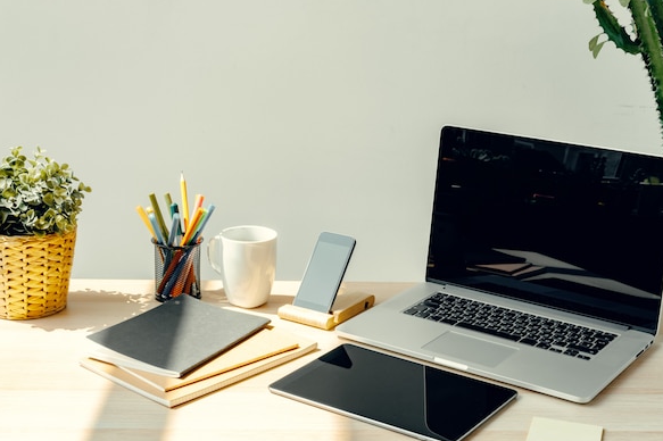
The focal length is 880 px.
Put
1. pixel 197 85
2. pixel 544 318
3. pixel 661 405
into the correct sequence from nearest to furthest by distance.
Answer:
pixel 661 405
pixel 544 318
pixel 197 85

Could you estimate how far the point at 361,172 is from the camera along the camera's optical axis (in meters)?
1.84

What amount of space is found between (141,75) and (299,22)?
1.09 feet

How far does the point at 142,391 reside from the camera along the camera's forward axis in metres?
1.03

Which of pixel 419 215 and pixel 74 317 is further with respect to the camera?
pixel 419 215

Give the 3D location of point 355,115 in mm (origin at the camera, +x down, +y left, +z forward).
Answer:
(-217, -49, 1804)

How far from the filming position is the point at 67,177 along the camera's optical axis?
4.20ft

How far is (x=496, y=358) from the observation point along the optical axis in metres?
1.13

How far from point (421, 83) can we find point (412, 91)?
2cm

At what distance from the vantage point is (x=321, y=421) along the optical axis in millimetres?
981

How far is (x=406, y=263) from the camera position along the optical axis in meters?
1.91

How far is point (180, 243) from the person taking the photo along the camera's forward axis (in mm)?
1328

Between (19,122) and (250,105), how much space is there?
46 cm

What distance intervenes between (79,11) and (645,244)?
1.14 m

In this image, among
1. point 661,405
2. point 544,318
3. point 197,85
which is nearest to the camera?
point 661,405

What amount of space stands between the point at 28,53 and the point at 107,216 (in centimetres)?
36

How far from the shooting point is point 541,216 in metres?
1.27

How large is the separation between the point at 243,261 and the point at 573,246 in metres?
0.48

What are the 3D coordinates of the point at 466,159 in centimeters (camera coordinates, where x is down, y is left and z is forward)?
(-9, -20, 132)

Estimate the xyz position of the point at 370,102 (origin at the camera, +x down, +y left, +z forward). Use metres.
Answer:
(-0.24, -0.08, 1.80)

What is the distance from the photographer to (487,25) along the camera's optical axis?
5.83ft

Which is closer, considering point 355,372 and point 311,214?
point 355,372
